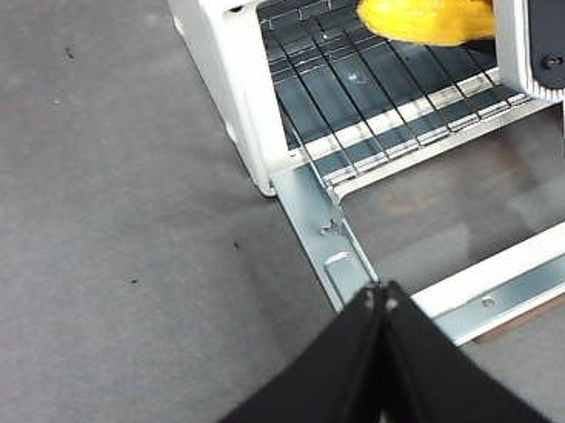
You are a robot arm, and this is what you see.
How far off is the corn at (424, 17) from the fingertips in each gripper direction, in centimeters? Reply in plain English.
To bring the fingertips to the corn at (424, 17), the gripper must move 2.1 cm to the right, 1.6 cm up and 26.0 cm forward.
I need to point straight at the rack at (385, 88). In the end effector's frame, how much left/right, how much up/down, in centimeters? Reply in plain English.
To center the rack at (385, 88) on the tool axis, the gripper moves 0.2 cm to the right and 5.5 cm down.
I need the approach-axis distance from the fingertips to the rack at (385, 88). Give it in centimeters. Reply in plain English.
For the fingertips to be even with the rack at (385, 88), the arm must advance 38.9 cm.
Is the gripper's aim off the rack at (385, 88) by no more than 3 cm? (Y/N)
N
